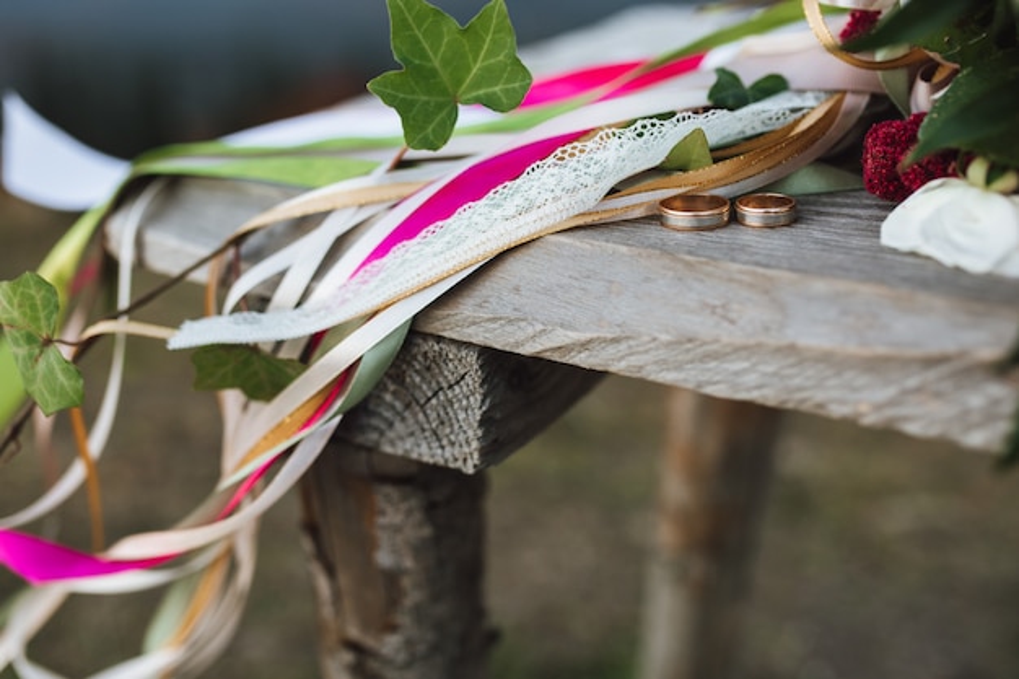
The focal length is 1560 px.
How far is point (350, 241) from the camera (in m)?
0.51
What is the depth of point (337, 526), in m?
0.60
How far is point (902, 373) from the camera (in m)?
0.41
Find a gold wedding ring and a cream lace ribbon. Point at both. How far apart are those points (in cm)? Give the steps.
Gold wedding ring: at (694, 212), depth ≈ 46.2 cm
Cream lace ribbon: at (502, 220), depth ≈ 47.4 cm
Difference in the image plane ≈ 5.7 cm
Depth difference = 47.4 − 46.2 = 1.2 cm
Distance = √(difference in the image plane² + depth difference²) = √(5.7² + 1.2²) = 5.8 cm
